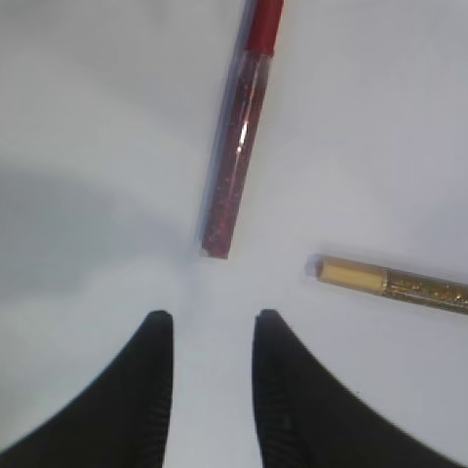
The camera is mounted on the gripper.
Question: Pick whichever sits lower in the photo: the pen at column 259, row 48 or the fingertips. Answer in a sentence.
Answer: The fingertips are lower in the photo.

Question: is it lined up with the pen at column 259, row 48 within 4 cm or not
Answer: No

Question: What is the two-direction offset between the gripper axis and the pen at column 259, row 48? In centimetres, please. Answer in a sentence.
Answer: The sideways and vertical offset from the gripper's axis to the pen at column 259, row 48 is 2.1 cm to the right and 6.6 cm up.

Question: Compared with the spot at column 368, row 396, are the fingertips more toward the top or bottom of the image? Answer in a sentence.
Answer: The fingertips are closer to the top edge than the spot at column 368, row 396.

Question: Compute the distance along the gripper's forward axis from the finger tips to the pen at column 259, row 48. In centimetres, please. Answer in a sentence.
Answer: In the pointing direction, the distance still to close between the jaws and the pen at column 259, row 48 is 12.5 cm.

